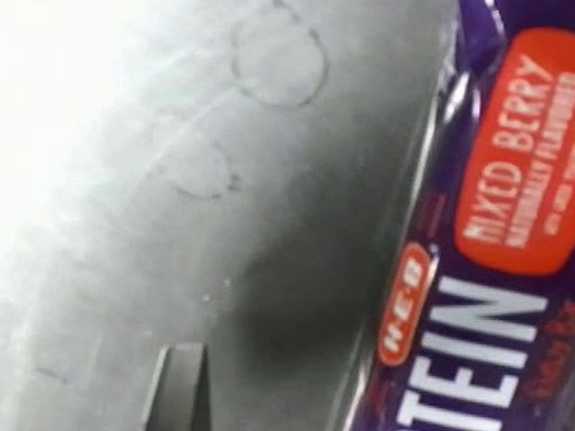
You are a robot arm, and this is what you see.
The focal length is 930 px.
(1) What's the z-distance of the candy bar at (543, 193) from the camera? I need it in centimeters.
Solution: 13.7 centimeters
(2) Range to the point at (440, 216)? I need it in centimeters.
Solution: 14.2 centimeters
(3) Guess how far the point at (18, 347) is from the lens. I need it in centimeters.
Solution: 17.9 centimeters
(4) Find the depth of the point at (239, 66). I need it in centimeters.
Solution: 15.3 centimeters
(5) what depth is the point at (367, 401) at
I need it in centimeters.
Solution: 16.3 centimeters
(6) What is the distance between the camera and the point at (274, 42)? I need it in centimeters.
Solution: 15.1 centimeters
